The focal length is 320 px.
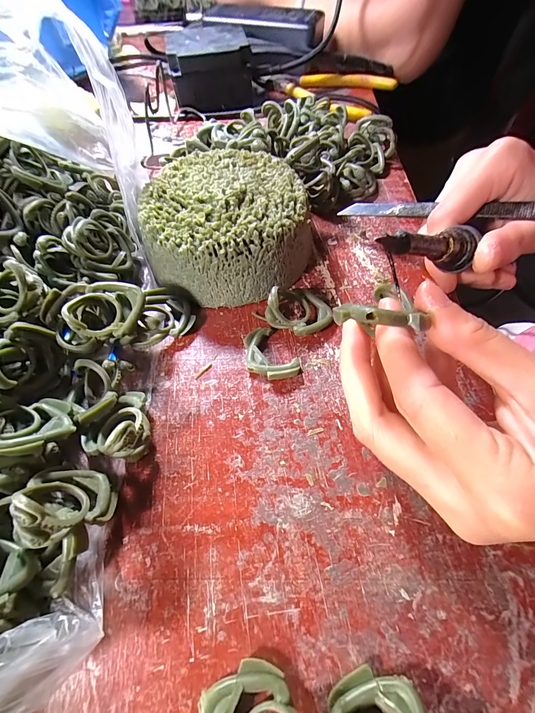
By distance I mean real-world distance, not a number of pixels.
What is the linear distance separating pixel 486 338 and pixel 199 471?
5.09 inches

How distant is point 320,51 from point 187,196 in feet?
0.95

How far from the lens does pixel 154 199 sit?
187mm

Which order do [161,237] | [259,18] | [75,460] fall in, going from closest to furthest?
1. [75,460]
2. [161,237]
3. [259,18]

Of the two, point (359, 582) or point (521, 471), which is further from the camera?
point (359, 582)

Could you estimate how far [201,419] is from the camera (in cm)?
16.1

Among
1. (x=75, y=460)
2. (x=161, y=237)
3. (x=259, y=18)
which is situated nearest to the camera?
(x=75, y=460)

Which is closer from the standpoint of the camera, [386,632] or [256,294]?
[386,632]

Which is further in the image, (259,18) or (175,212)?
(259,18)

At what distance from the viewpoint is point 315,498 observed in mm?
140

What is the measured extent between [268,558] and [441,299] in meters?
0.12

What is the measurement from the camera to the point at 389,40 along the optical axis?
1.117 feet

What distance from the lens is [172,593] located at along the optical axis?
0.12 m

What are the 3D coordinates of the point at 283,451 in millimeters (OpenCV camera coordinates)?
(8, 46, 151)

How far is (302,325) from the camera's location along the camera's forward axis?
178mm

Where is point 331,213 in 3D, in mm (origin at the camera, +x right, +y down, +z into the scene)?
(48, -109, 240)

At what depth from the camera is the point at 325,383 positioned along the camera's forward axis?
6.65 inches

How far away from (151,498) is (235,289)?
0.12 metres

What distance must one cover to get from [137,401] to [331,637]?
126mm

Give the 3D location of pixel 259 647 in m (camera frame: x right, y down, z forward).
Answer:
(-0.003, 0.106, 0.115)

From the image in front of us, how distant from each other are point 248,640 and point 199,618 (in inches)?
0.78

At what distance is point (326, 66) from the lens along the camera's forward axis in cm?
34.4

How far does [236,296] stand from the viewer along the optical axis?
0.19m
